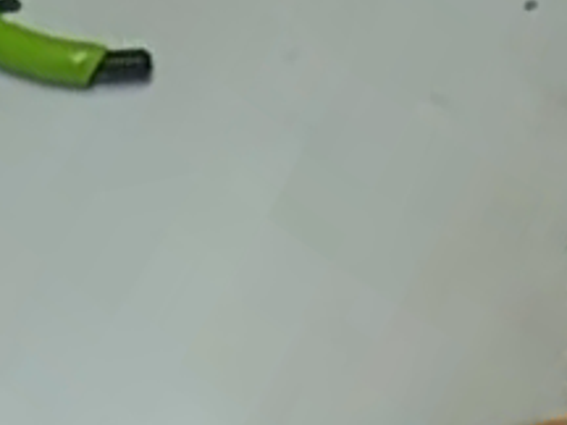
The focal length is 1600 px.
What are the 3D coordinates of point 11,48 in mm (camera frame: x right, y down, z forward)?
(-56, -34, 327)

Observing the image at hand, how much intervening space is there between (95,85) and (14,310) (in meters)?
0.054

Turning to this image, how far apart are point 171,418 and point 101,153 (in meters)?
0.061

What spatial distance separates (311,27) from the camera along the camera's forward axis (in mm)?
341

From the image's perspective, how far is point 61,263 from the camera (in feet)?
1.003

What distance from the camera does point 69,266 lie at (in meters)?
0.306

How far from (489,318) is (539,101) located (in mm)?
58

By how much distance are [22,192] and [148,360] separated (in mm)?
44

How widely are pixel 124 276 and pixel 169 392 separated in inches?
1.07

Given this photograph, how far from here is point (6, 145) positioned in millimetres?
319

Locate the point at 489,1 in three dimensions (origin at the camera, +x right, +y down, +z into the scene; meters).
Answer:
(0.046, -0.047, 0.355)

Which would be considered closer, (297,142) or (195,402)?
(195,402)

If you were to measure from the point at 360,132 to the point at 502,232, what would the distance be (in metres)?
0.036

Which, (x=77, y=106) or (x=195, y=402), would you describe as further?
(x=77, y=106)

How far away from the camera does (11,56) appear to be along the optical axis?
32.7 centimetres

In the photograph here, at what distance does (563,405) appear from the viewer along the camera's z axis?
0.956 ft

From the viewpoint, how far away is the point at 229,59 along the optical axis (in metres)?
0.335

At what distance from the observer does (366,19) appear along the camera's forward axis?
1.134 feet

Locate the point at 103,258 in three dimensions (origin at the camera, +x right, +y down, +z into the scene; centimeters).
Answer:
(-3.4, 0.9, 30.8)

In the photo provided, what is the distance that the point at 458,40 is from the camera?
345 millimetres
